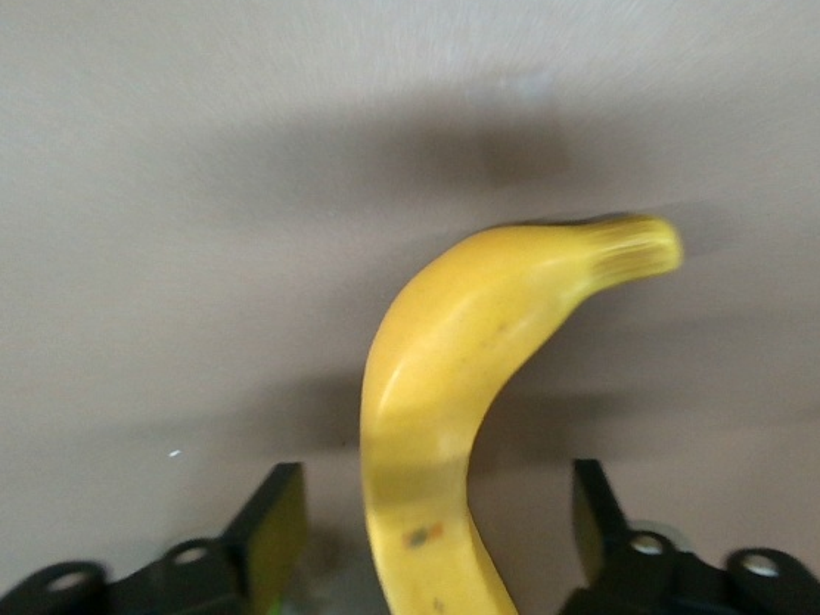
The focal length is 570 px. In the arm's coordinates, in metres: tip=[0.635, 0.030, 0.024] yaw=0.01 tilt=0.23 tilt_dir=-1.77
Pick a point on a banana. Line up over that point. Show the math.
Banana: at (441, 394)
Where the gripper would land: (440, 483)
Error right in the image ≈ 0.002 m
Error up in the image ≈ 0.032 m
Image right, in the arm's axes = (cos(yaw), sin(yaw)) = (cos(0.01), sin(0.01)) = (1.000, 0.010)
Image up, in the arm's axes = (-sin(yaw), cos(yaw)) = (-0.010, 1.000)
Move = error right × image right + error up × image up = 0.002 × (1.000, 0.010) + 0.032 × (-0.010, 1.000) = (0.002, 0.032) m
Target = tip + move = (0.635, 0.030) + (0.002, 0.032) = (0.637, 0.062) m
Distance to move = √(0.002² + 0.032²) = 0.032 m
Lined up before moving (within 0.02 m)? 0.032 ≥ 0.02, so no
